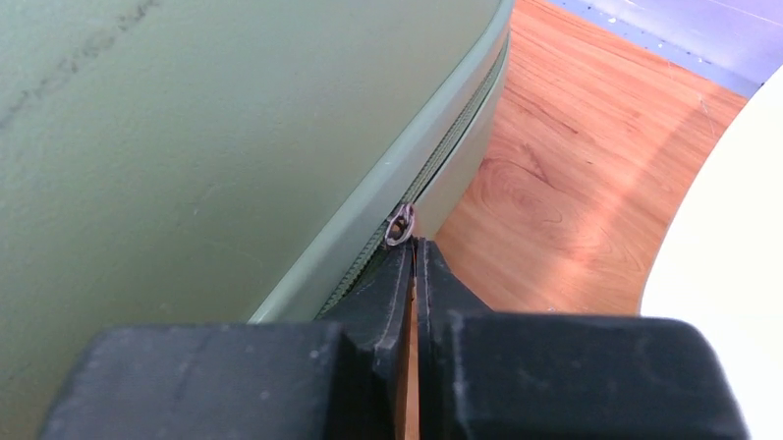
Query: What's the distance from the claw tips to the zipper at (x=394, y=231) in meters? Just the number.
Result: 0.016
